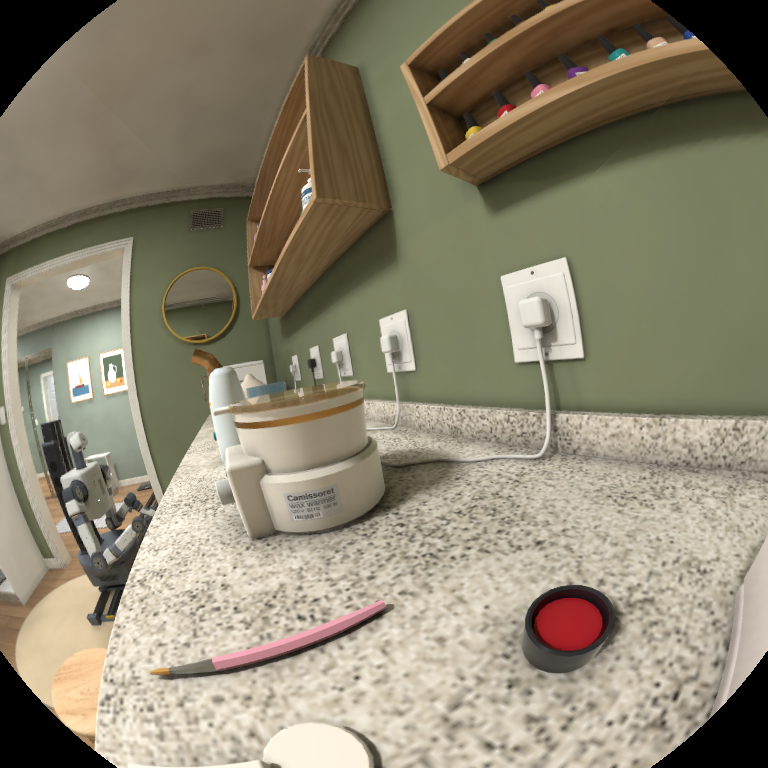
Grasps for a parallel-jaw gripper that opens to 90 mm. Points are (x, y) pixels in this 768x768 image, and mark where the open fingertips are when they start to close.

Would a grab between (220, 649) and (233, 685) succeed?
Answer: Yes

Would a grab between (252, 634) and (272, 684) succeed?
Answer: Yes

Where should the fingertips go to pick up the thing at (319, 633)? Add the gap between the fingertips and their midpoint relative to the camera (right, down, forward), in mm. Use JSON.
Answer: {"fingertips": [[262, 637], [276, 675]], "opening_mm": 30, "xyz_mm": [-61, 143, 90]}

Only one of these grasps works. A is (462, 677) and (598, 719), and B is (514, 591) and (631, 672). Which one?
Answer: B

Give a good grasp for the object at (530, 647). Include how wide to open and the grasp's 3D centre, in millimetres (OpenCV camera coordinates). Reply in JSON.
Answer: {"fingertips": [[506, 619], [624, 644]], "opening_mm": 65, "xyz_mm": [85, 118, 74]}

